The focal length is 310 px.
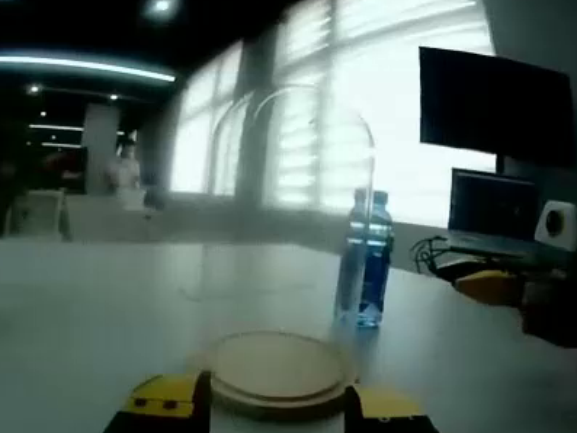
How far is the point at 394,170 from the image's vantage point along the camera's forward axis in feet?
5.40

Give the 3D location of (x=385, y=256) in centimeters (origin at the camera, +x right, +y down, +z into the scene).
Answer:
(14.9, 5.9, 45.2)

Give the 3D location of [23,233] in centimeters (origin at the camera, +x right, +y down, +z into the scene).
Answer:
(-159.1, 5.0, 134.4)

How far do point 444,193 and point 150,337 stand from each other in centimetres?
146.9

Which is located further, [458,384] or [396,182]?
[396,182]

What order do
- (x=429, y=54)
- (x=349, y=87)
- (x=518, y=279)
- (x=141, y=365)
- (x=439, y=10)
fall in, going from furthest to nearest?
(x=349, y=87) → (x=439, y=10) → (x=429, y=54) → (x=141, y=365) → (x=518, y=279)

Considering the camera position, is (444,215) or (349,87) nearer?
(444,215)

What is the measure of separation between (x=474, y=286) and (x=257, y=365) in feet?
0.70

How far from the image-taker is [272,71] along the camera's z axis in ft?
8.29

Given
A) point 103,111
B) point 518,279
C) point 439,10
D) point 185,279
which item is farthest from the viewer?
point 103,111

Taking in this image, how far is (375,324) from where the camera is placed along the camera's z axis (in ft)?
1.45

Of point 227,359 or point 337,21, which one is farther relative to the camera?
point 337,21

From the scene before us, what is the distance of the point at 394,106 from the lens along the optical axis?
1648mm

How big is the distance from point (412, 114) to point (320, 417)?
1673 mm

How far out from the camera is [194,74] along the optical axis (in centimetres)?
371.7

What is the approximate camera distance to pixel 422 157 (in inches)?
59.61

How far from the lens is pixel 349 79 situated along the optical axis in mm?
1898

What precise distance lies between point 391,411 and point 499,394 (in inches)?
11.11

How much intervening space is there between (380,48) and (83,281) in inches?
77.72

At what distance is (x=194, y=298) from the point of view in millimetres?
526

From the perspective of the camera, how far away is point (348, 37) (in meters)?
1.90

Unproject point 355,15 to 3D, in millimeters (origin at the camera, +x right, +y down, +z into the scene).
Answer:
(478, -1473, 1852)

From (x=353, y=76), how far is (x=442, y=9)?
76.8 centimetres
